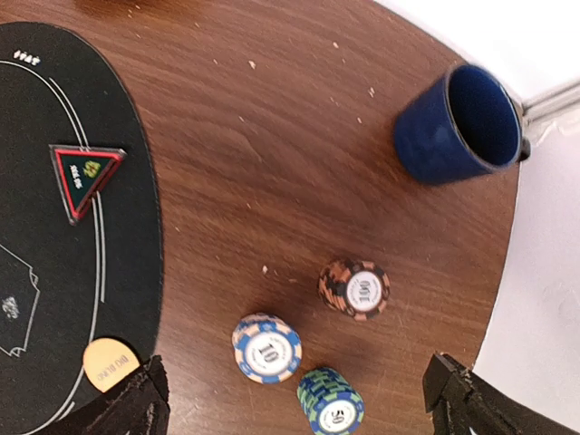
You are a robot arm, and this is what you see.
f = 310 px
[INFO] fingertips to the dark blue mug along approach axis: 0.194 m
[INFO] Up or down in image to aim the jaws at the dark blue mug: Up
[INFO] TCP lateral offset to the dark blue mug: Right 0.153 m
